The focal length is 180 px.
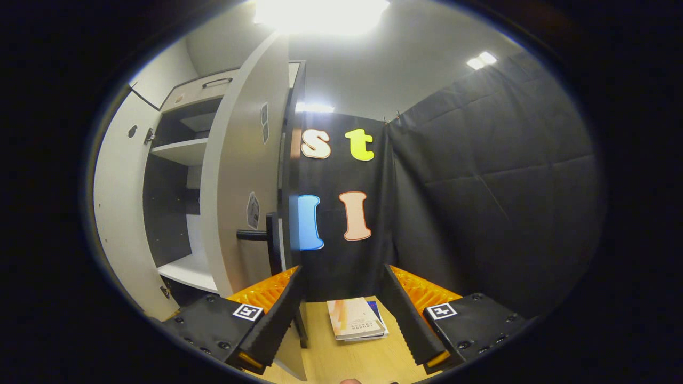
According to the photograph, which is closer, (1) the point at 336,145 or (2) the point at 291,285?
(2) the point at 291,285

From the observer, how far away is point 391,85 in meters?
1.264

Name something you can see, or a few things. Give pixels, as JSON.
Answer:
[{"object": "table", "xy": [352, 362]}]

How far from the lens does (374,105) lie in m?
1.220

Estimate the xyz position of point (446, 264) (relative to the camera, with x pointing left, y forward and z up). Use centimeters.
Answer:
(-49.5, 64.6, -37.2)

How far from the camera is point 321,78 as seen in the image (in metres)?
1.104

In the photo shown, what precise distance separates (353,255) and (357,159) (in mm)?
670

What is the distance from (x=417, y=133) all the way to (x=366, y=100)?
0.630 meters

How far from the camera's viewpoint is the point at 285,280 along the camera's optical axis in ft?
0.389

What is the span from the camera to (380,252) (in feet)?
3.316

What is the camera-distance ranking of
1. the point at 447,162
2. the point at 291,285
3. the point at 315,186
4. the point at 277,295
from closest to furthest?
the point at 277,295, the point at 291,285, the point at 447,162, the point at 315,186

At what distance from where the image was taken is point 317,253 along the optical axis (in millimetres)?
868

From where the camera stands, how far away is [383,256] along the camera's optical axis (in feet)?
3.290

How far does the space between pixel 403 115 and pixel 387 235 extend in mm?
912

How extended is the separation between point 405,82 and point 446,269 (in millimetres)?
1836

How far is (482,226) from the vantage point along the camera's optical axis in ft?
1.654

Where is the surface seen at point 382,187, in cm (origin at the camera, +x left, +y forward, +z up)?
(-26.0, 108.8, 6.4)

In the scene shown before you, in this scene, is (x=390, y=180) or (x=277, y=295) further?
(x=390, y=180)
